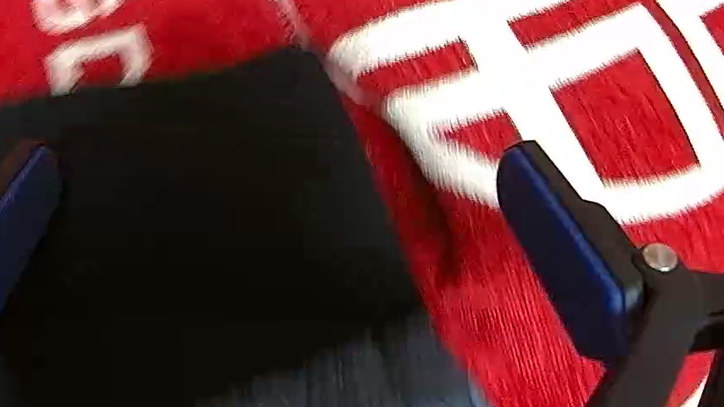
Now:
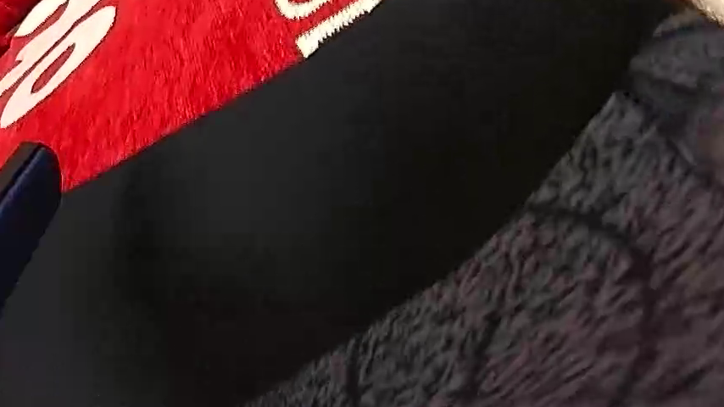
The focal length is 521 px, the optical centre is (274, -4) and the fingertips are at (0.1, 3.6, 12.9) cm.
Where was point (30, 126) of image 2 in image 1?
out of view
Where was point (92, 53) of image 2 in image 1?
out of view
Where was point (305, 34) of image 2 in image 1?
[55, 55]
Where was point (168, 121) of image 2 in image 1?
out of view
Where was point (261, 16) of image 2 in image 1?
[17, 11]
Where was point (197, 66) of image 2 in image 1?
out of view
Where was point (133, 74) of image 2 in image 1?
out of view
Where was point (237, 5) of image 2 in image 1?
out of view
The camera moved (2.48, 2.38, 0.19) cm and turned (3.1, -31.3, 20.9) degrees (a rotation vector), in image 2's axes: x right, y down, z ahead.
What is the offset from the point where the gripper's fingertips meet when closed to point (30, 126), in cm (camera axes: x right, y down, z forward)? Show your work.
Match in image 1: out of view, so can't triangulate
Depth ~ 28.5 cm
Right of the camera ~ -14.8 cm
Down from the camera ~ 7.9 cm
Offset = (right, down, depth) - fingertips = (-14.8, 7.9, 28.5) - (0.1, 3.6, 12.9) = (-14.9, 4.3, 15.6) cm
Between the fingers? no
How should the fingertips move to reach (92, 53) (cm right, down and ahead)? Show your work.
Match in image 1: out of view, so can't triangulate
Depth ~ 29.3 cm
Right of the camera ~ -10.7 cm
Down from the camera ~ 3.4 cm
Offset = (right, down, depth) - fingertips = (-10.7, 3.4, 29.3) - (0.1, 3.6, 12.9) = (-10.8, -0.2, 16.4) cm
Between the fingers? no
